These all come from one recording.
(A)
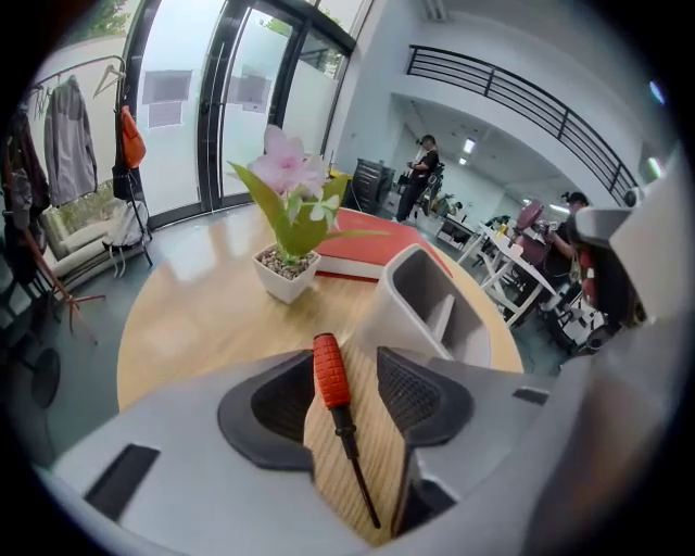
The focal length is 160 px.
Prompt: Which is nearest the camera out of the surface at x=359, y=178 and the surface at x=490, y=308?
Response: the surface at x=490, y=308

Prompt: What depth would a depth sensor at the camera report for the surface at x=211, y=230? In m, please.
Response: about 0.22 m

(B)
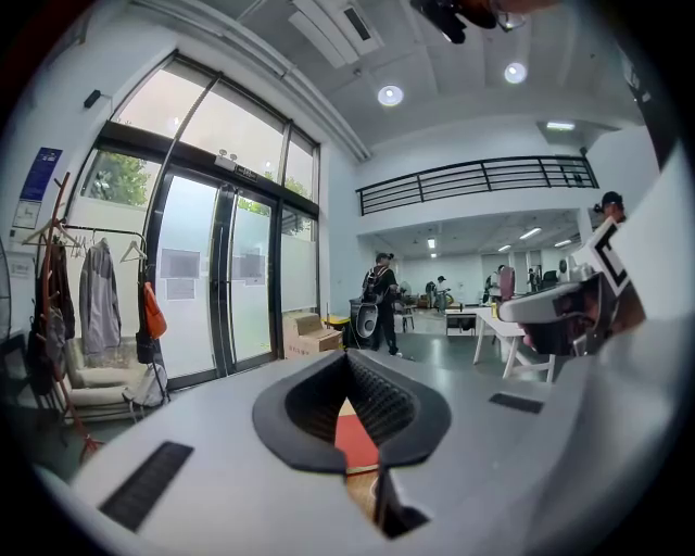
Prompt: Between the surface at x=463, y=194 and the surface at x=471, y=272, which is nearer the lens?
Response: the surface at x=463, y=194

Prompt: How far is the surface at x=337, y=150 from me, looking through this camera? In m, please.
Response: about 3.37 m

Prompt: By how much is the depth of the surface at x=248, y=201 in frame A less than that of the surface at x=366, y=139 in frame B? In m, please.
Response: 1.76 m

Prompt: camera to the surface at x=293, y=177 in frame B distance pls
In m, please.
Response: about 2.68 m

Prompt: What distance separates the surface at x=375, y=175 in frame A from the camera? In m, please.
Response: about 2.25 m

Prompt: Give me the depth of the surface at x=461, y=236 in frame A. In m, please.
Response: about 2.72 m

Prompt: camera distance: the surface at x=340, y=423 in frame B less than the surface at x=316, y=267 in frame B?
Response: yes

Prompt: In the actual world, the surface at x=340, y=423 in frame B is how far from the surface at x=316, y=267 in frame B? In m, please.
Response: about 2.80 m

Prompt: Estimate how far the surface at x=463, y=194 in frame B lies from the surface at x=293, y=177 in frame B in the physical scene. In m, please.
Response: about 3.37 m

